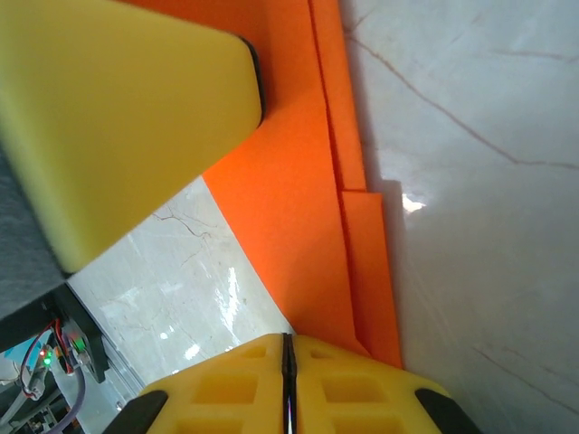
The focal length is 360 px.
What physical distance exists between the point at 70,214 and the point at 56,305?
0.33m

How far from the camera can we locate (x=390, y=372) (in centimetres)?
6.8

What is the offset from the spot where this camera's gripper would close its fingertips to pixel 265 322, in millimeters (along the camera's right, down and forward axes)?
(-7, -6, 7)

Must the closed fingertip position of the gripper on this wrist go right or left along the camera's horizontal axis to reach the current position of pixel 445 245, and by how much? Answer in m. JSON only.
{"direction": "right", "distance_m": 0.024}

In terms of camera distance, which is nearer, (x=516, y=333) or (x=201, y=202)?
(x=516, y=333)

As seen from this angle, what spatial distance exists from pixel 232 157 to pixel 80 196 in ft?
0.15

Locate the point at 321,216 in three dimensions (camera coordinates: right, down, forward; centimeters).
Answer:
(0.7, 0.0, 6.8)

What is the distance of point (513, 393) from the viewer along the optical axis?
5.6 cm

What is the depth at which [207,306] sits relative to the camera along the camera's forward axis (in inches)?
4.82

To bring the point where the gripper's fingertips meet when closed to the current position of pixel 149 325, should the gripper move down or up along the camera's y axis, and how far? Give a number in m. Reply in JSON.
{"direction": "down", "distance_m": 0.019}

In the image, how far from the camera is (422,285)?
0.06m

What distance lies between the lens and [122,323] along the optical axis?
21.1 cm

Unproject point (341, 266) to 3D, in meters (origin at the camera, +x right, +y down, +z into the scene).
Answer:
(0.011, 0.009, 0.069)

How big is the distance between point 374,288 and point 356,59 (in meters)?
0.04

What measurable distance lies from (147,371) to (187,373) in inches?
6.51

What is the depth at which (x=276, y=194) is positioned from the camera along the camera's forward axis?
0.07 m

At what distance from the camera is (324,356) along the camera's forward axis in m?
0.08

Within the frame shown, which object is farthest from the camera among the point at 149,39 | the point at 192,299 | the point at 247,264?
the point at 192,299

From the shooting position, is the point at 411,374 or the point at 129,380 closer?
the point at 411,374

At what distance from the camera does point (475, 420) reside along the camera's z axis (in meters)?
0.06

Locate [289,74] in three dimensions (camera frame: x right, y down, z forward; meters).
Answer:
(0.001, -0.025, 0.062)

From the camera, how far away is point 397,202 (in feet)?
0.19

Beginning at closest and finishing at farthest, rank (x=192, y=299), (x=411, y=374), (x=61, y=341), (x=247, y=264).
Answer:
(x=411, y=374), (x=247, y=264), (x=192, y=299), (x=61, y=341)

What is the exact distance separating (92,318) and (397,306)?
0.28 metres

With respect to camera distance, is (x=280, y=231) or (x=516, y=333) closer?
(x=516, y=333)

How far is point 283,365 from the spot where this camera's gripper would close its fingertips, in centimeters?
2.1

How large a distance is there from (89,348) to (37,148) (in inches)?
11.49
